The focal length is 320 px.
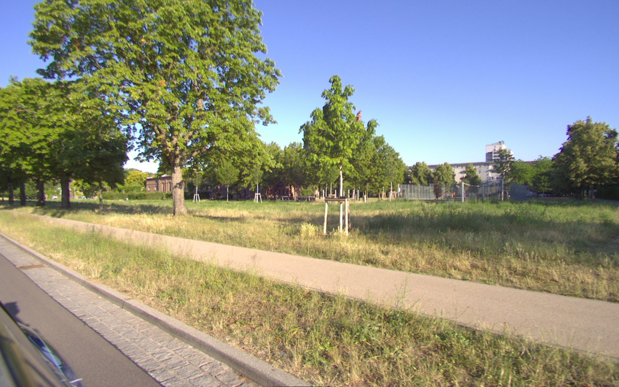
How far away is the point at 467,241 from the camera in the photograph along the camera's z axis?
28.5 feet

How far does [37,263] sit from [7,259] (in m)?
1.81

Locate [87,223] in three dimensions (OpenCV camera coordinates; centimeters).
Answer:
(-1234, 171, 1830)

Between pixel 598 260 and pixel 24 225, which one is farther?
pixel 24 225

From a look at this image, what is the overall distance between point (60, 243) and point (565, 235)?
16511 mm

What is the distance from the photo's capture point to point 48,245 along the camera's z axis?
10.5 metres

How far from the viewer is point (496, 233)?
30.3ft

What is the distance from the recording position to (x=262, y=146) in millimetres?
15622

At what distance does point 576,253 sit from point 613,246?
2109 mm

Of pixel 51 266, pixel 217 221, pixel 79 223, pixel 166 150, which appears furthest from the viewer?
pixel 79 223

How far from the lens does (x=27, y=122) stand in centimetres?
2785

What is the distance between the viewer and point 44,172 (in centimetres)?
2762

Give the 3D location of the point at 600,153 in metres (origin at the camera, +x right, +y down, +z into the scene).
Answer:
(30.04, -3.82, 32.62)

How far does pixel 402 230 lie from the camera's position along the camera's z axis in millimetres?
10770

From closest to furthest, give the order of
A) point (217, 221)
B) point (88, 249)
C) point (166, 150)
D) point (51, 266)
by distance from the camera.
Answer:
point (51, 266), point (88, 249), point (166, 150), point (217, 221)

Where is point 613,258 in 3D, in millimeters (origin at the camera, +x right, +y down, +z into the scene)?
(6027, 1250, 6273)

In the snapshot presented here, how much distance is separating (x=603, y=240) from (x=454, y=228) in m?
3.54

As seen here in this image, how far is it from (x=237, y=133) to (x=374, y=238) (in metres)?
7.24

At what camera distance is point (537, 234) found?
8816 millimetres

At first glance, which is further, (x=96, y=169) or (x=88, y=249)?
(x=96, y=169)

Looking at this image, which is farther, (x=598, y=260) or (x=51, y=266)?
(x=51, y=266)

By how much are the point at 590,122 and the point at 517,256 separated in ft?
125

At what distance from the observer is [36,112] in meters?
25.4
